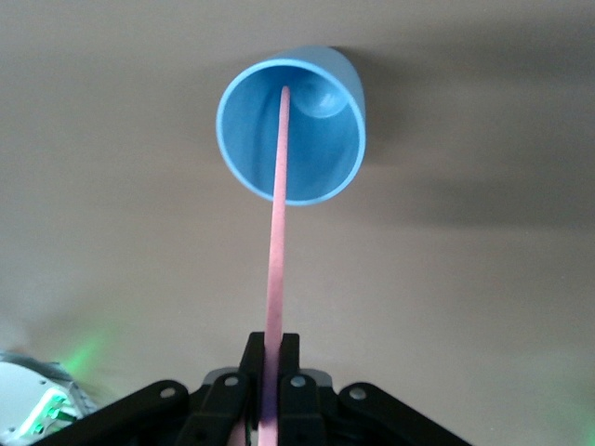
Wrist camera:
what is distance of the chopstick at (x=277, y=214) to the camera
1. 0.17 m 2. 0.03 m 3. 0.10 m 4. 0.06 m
1.
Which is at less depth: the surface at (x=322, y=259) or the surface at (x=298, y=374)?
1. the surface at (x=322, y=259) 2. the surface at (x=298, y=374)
2.
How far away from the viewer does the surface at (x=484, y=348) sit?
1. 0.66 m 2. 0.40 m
2.
